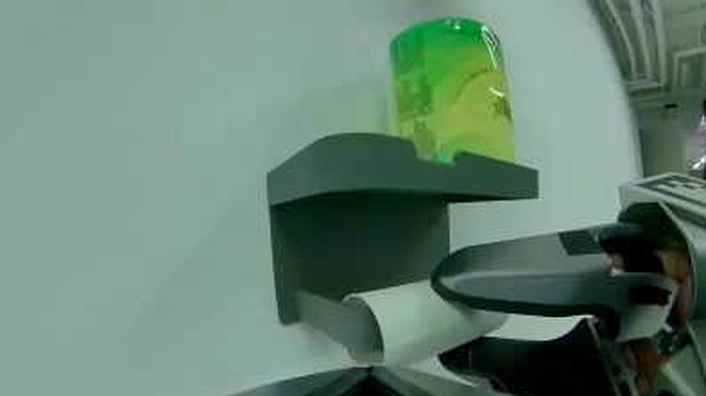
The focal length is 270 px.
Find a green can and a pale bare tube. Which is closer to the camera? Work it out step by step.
Green can: at (452, 97), depth ≈ 14.6 cm
Pale bare tube: at (416, 323), depth ≈ 11.4 cm
Depths: 11.4 < 14.6
Answer: pale bare tube
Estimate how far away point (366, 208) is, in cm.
20.1
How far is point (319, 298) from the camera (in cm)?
14.0
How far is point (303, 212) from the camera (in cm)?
17.3
